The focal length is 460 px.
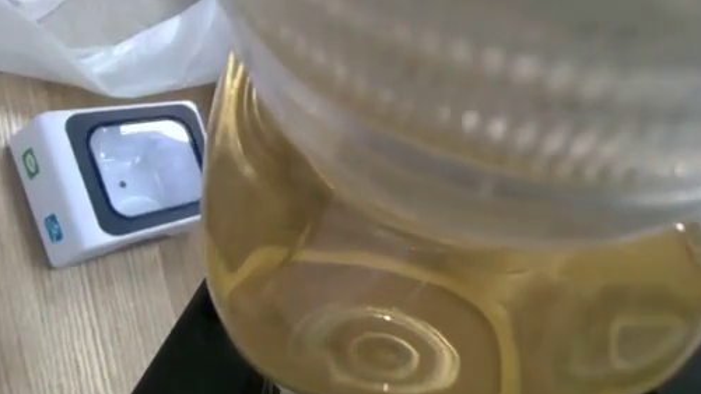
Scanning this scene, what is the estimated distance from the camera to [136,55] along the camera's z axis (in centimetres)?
38.4

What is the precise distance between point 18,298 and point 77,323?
3.8cm

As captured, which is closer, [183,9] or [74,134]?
[74,134]

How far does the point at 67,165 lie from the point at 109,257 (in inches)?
3.32

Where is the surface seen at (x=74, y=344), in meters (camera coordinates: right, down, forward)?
(-0.184, 0.099, 0.312)

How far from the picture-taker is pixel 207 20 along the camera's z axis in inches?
15.93

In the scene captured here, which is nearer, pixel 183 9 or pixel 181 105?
pixel 181 105

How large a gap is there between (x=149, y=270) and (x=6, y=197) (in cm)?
10.4

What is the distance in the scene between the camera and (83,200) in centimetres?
29.0

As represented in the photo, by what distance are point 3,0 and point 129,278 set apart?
19.4cm

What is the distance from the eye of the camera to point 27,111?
0.33 m

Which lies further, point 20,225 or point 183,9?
point 183,9

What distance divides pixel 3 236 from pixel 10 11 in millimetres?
139

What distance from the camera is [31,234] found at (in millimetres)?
312

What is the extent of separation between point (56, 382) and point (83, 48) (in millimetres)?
247

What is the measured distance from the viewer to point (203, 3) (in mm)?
413

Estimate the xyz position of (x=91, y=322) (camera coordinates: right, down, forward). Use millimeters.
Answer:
(-179, 87, 323)

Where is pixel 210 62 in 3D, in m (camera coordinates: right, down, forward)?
(-0.119, -0.116, 0.401)

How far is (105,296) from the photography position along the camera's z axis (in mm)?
334

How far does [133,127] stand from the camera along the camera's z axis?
321 mm

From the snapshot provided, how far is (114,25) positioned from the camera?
397 millimetres
